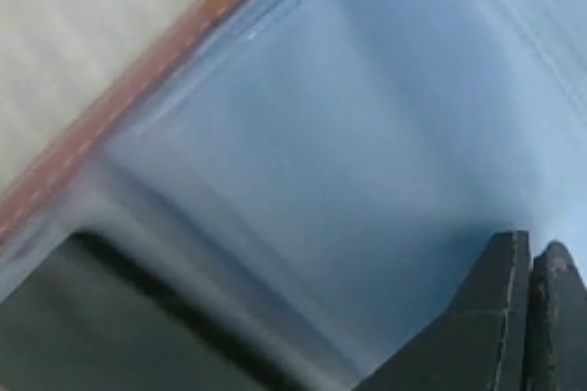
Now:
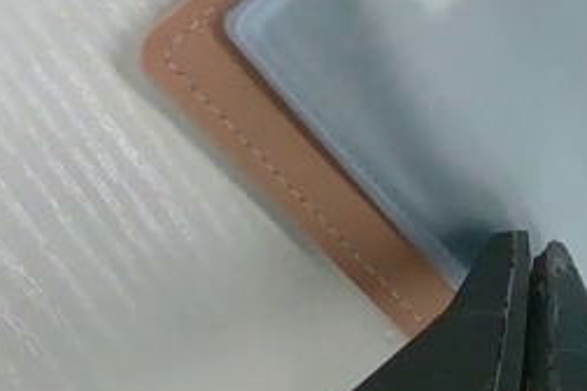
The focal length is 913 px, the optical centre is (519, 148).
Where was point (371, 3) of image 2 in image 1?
out of view
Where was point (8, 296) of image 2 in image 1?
out of view
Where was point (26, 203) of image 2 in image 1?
out of view
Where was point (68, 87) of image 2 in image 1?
out of view
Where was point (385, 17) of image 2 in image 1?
out of view
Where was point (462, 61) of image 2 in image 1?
out of view
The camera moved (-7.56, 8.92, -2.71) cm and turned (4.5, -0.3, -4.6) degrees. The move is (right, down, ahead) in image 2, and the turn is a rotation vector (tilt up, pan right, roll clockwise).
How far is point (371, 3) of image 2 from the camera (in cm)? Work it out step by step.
In image 1: out of view, so can't triangulate
Depth by eye ≈ 14.1 cm
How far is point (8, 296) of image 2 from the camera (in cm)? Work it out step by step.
In image 1: out of view, so can't triangulate
Depth by eye ≈ 12.9 cm
